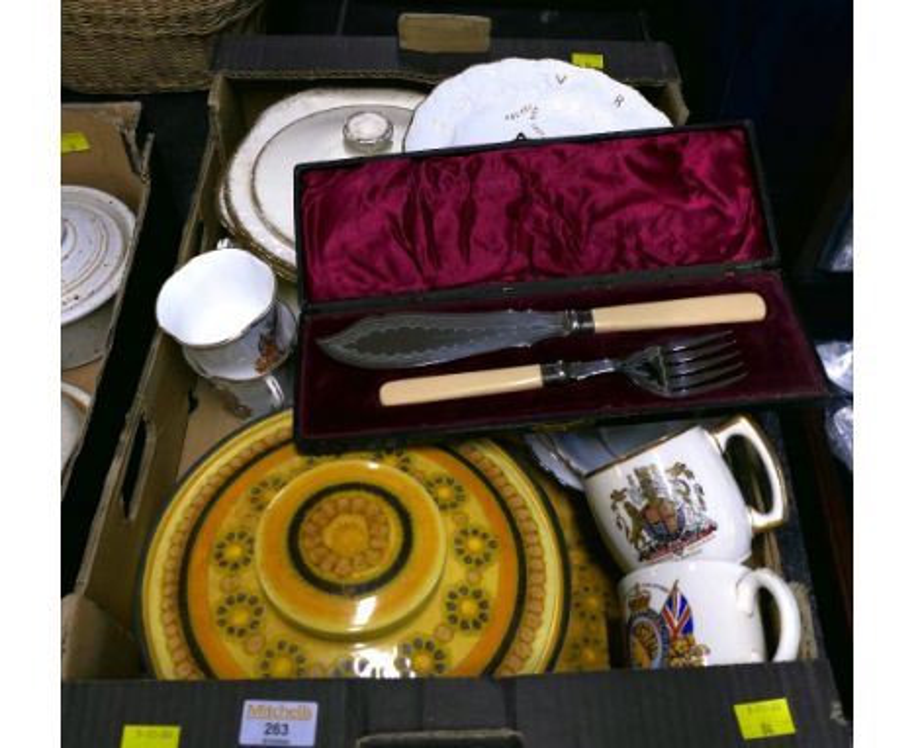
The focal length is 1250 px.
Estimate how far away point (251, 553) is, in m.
0.836
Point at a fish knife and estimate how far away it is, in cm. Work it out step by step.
Position in the image: (517, 327)
Endpoints: (321, 347), (764, 304)
Apparent span = √((764 - 321)² + (347 - 304)²) = 445 px
Real span ≈ 31.8 cm
Distance from the camera = focal length · real span / apparent span = 1250 · 31.8 / 445 = 89.3 cm
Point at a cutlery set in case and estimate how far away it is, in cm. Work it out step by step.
Position in the image: (535, 265)
Endpoints: (300, 300), (778, 253)
Apparent span = √((778 - 300)² + (300 - 253)²) = 480 px
Real span ≈ 36.3 cm
Distance from the camera = focal length · real span / apparent span = 1250 · 36.3 / 480 = 94.5 cm
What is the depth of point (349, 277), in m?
0.943
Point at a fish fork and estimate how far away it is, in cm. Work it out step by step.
Position in the image: (641, 371)
Endpoints: (378, 394), (738, 359)
Apparent span = √((738 - 378)² + (394 - 359)²) = 362 px
Real span ≈ 25.1 cm
Distance from the camera = focal length · real span / apparent span = 1250 · 25.1 / 362 = 86.7 cm
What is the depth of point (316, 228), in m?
0.945
